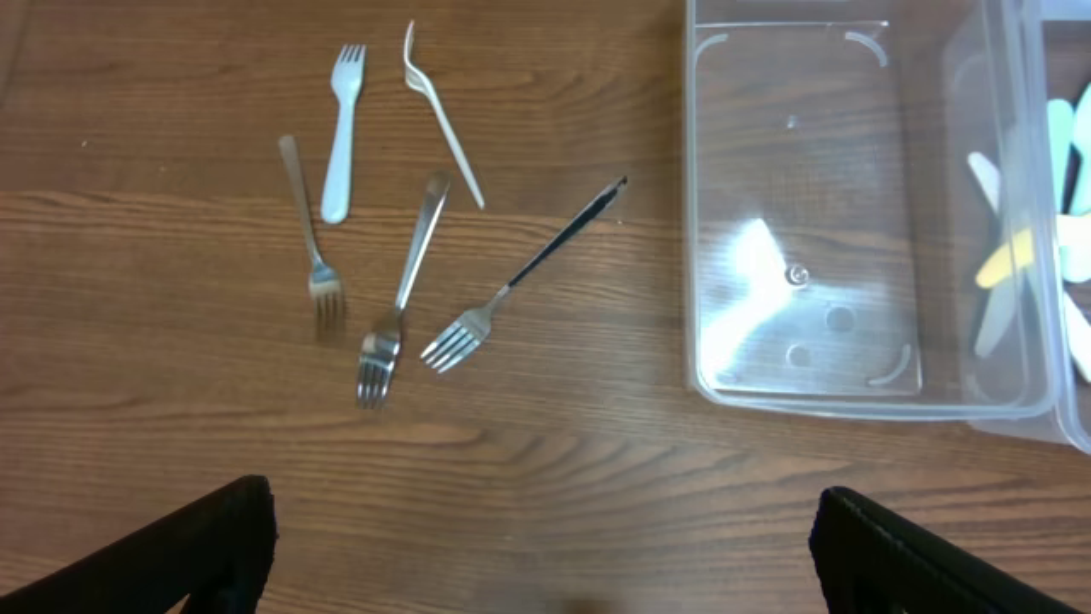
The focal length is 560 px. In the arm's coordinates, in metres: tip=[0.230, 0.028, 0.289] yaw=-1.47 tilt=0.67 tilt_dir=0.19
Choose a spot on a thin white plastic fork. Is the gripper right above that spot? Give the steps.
Thin white plastic fork: pixel (346, 82)
Where the gripper would land: (575, 445)
Error right in the picture ≈ -0.185 m
Error up in the picture ≈ 0.287 m
Picture right, in the arm's axes = (cos(yaw), sin(yaw)) = (cos(-1.47), sin(-1.47)) = (0.101, -0.995)
Picture up, in the arm's axes = (-sin(yaw), cos(yaw)) = (0.995, 0.101)
Move = error right · picture right + error up · picture up = -0.185 · (0.101, -0.995) + 0.287 · (0.995, 0.101) = (0.267, 0.213) m
New position = tip + move = (0.230, 0.028) + (0.267, 0.213) = (0.497, 0.241) m
Length of the move = √(0.267² + 0.213²) = 0.342 m
Lined up (within 0.02 m)? 0.342 ≥ 0.02, so no
